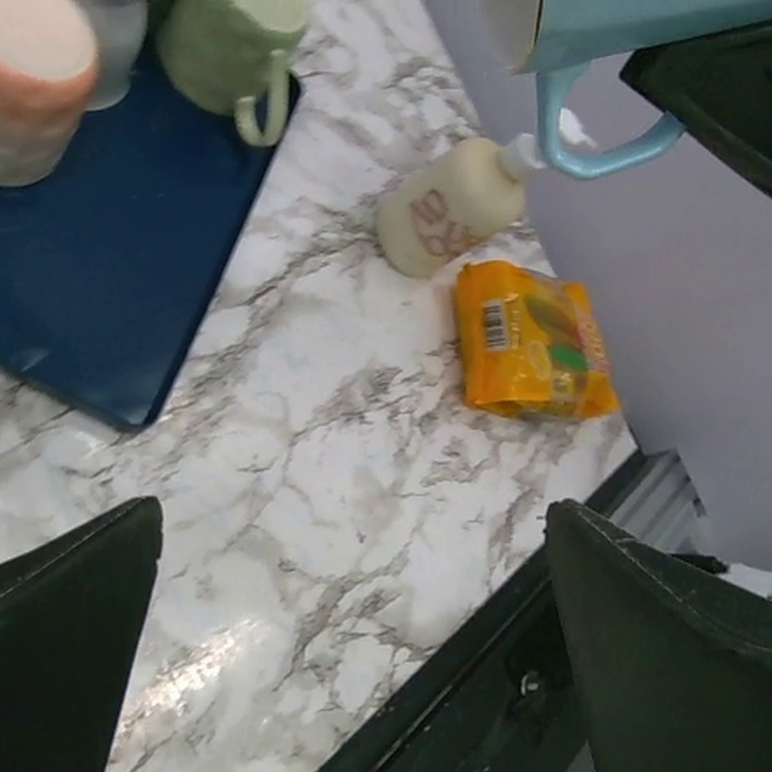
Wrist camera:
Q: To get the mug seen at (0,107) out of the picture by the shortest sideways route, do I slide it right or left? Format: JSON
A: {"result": "left"}
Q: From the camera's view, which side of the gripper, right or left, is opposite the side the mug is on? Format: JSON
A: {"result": "right"}
